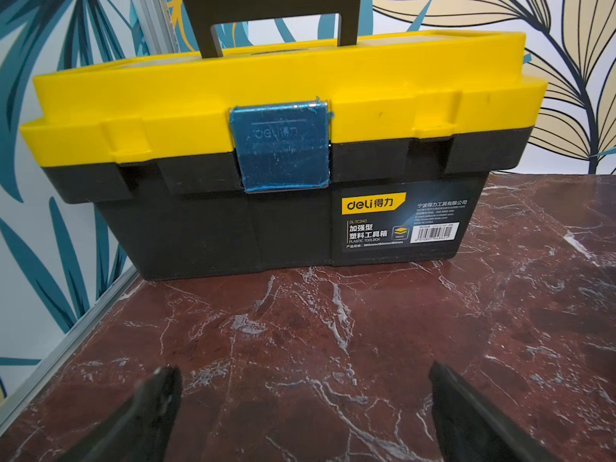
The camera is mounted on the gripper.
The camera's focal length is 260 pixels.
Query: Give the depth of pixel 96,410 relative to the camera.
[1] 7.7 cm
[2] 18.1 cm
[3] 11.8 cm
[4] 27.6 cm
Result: 2
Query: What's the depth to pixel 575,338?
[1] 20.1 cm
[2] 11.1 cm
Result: 1
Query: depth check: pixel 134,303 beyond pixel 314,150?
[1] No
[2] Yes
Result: 2
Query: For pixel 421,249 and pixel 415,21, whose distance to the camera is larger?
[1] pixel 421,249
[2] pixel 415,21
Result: 2
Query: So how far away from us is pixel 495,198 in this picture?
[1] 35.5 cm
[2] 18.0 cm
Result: 1
